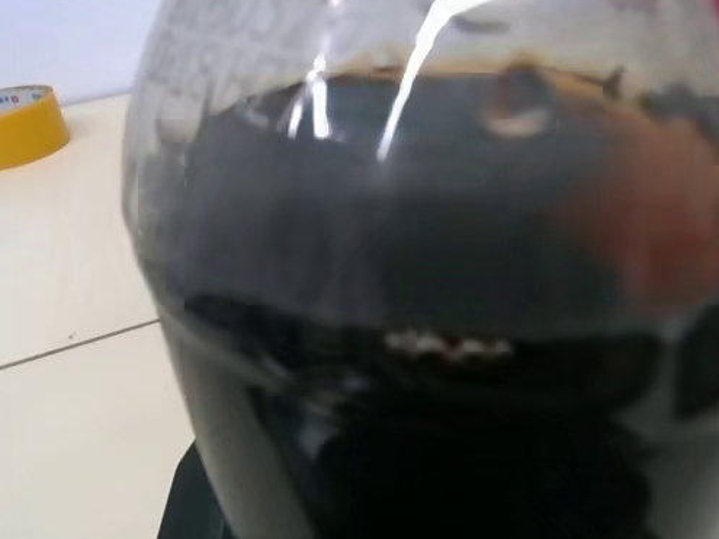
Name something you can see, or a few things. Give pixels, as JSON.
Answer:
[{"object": "drink", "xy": [440, 411]}]

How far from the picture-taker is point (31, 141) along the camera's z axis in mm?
398

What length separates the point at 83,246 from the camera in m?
0.284

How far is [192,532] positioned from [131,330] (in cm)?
17.1

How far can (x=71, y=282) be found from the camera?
10.05 inches

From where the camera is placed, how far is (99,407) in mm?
187

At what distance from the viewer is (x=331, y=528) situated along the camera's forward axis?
81mm

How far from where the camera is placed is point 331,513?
82 millimetres

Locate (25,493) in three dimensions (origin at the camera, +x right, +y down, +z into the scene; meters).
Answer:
(-0.097, 0.065, 0.158)

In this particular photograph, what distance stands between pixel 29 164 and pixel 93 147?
4.6 centimetres

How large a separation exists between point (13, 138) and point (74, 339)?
0.813 ft

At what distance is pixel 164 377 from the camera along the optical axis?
198 mm

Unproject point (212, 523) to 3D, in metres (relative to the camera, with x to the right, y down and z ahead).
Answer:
(-0.018, 0.031, 0.067)

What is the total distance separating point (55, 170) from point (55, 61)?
0.572 feet

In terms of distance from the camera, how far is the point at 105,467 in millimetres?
166
